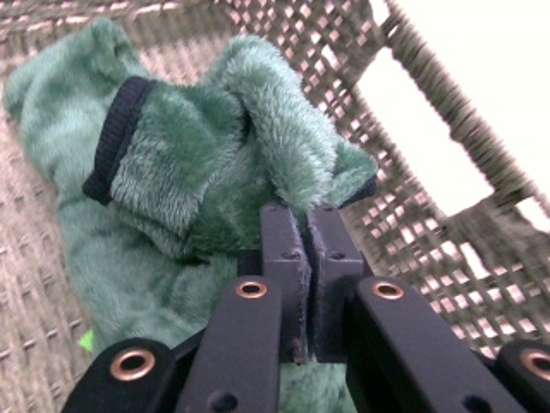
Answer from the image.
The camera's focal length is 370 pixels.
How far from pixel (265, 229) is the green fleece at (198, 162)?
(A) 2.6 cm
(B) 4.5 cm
B
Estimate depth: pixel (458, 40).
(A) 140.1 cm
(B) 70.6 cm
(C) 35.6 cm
C
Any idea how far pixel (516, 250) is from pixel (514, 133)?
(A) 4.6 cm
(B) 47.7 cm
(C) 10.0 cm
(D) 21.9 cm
D
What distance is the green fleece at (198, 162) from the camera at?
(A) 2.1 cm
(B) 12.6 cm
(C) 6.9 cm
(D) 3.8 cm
B
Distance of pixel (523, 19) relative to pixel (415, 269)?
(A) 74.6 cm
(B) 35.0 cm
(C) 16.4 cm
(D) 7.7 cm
B
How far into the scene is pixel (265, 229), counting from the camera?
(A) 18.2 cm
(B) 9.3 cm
B
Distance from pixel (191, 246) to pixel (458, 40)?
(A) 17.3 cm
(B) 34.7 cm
B
